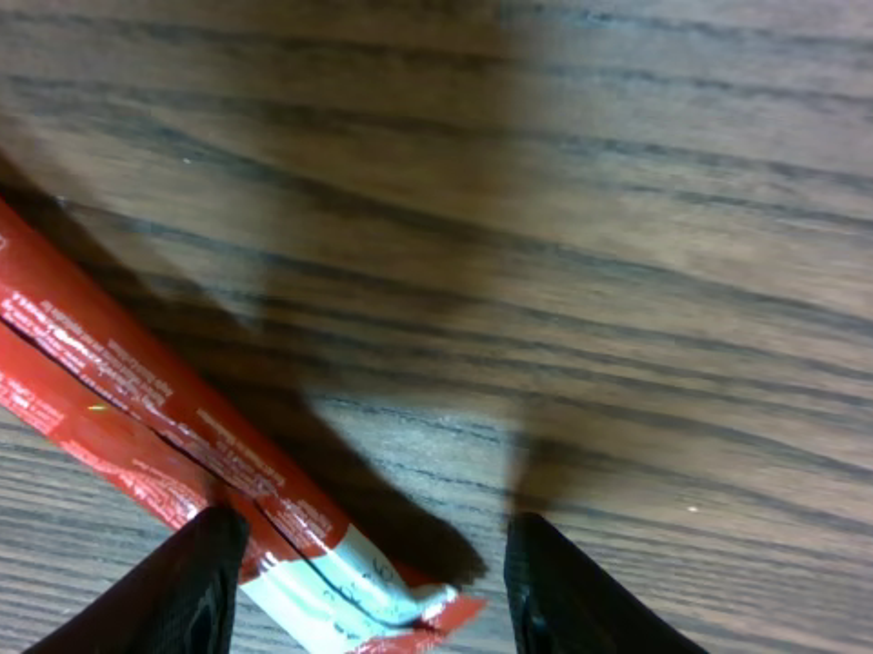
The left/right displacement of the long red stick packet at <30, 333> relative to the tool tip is 0.049 metres left.
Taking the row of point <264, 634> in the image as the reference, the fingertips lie above it.
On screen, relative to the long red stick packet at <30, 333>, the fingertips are lower.
